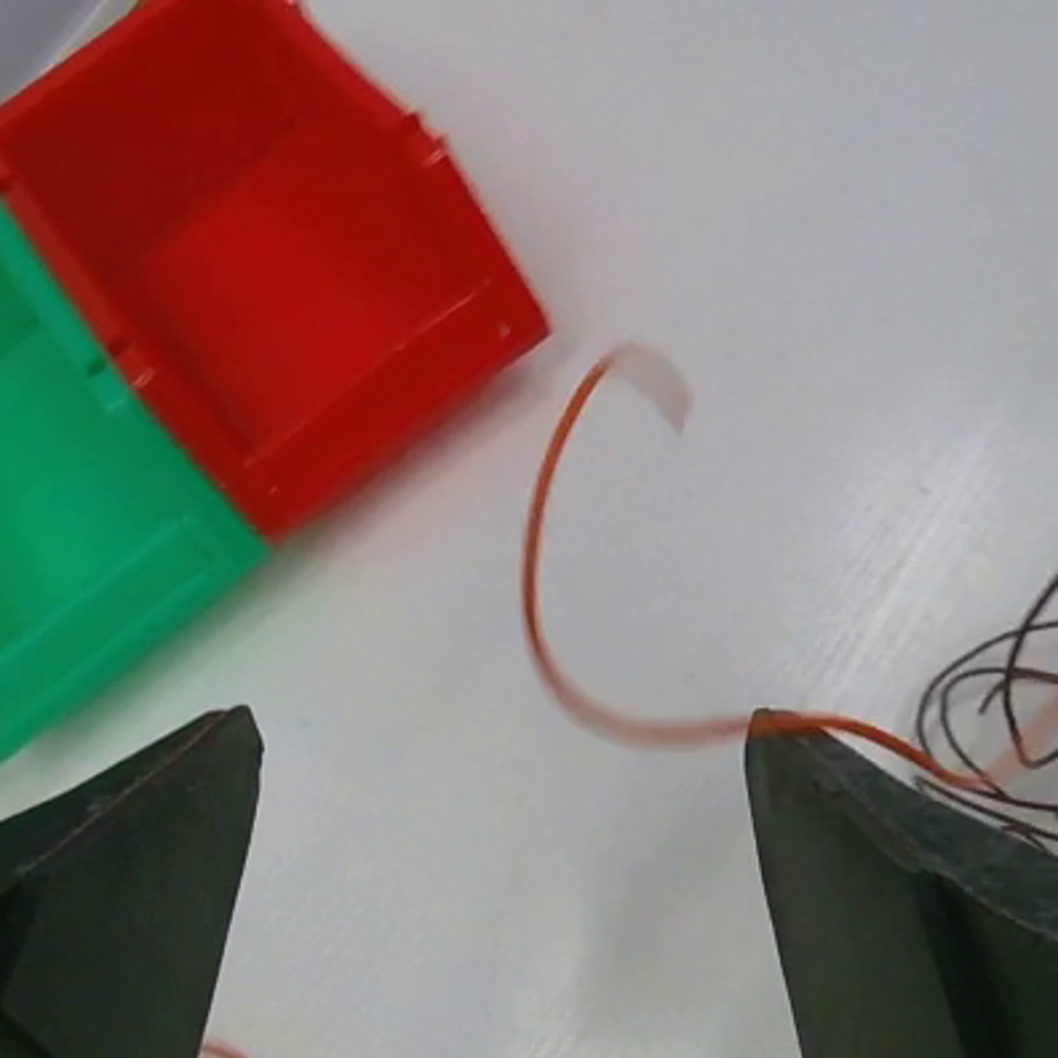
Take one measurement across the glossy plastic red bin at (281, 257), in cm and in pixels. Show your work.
Actual size: about 12.0 cm
Edges: (108, 348), (418, 121)
Size in pixels = sqrt((418 - 108)^2 + (348 - 121)^2) = 384 px
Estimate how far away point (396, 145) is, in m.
0.327
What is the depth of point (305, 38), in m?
0.348
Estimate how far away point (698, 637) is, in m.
0.332
